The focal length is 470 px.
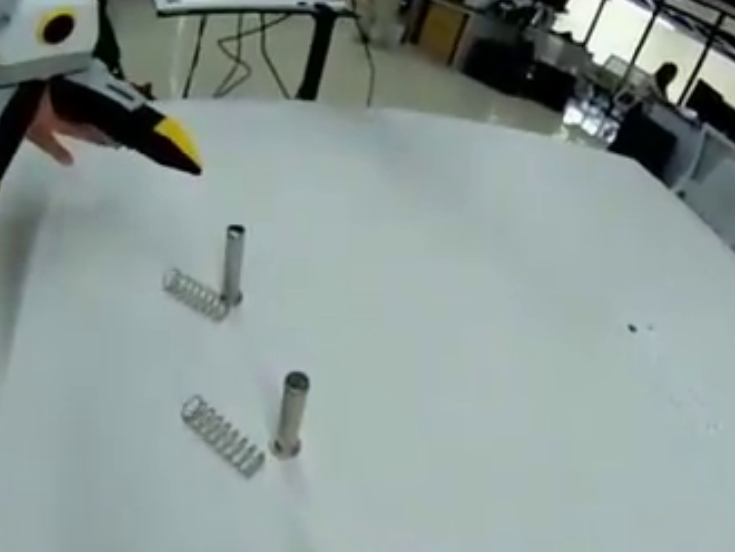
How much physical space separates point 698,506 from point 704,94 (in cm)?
542.1

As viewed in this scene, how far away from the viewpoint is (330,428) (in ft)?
0.835

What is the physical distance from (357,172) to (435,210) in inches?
3.81

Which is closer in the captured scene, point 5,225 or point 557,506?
point 557,506

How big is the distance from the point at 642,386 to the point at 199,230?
40.0cm

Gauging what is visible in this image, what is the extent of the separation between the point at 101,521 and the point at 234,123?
1.605 feet

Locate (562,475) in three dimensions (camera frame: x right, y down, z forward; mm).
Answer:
(126, 123, 264)

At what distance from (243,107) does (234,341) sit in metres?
0.433

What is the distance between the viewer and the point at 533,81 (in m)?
4.835

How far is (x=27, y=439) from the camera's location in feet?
0.644

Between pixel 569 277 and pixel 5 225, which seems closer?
pixel 5 225

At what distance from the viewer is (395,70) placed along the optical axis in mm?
4280

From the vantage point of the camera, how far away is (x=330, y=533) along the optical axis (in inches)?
8.07

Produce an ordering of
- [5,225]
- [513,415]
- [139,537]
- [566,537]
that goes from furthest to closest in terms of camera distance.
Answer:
[5,225] > [513,415] > [566,537] > [139,537]

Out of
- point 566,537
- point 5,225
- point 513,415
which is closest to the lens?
point 566,537

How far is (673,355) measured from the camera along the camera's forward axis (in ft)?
1.353

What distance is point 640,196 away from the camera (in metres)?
0.800

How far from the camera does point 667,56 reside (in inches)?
164.89

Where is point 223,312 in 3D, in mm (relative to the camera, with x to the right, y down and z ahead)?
(-94, 22, 299)

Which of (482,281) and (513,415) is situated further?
(482,281)

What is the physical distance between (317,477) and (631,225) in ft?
2.090

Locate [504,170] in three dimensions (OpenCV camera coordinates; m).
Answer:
(0.192, -0.156, 0.646)

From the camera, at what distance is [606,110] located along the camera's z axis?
4.576 metres
